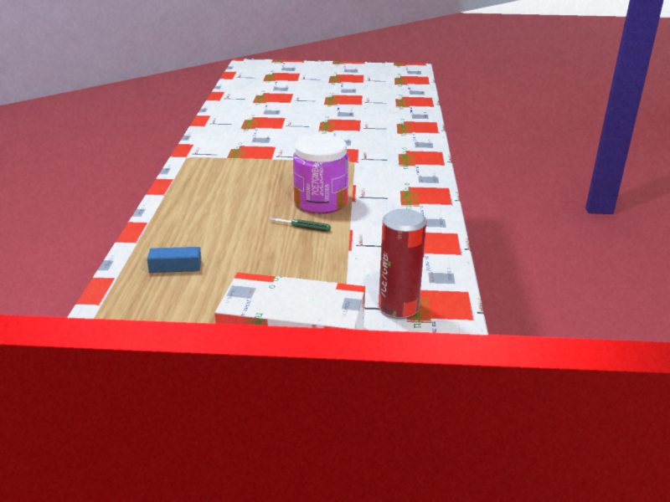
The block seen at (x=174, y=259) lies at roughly 986 millimetres from the camera.
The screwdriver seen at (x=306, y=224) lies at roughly 1100 millimetres from the camera.
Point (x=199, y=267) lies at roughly 998 millimetres from the camera.
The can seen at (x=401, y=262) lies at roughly 863 millimetres from the camera.
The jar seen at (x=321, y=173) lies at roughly 1109 millimetres from the camera.
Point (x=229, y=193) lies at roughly 1211 millimetres from the camera.
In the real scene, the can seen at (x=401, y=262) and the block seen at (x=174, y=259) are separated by 325 millimetres, point to point.
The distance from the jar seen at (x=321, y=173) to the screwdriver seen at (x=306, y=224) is 83 millimetres.
